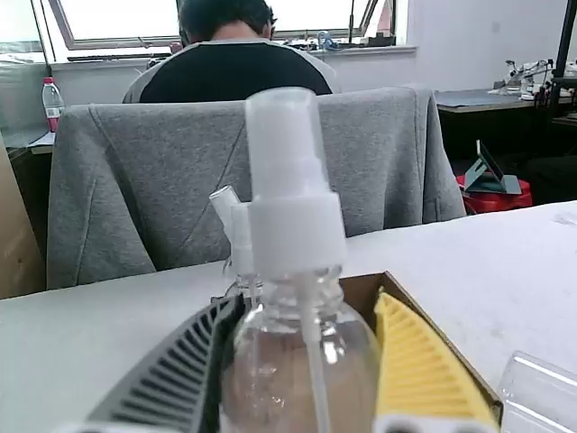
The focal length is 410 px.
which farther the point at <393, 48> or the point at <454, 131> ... The point at <393, 48>
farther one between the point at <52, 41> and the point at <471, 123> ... The point at <52, 41>
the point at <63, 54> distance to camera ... 2.3 metres
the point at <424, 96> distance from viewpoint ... 0.5 metres
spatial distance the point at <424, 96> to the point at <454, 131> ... 1.5 metres
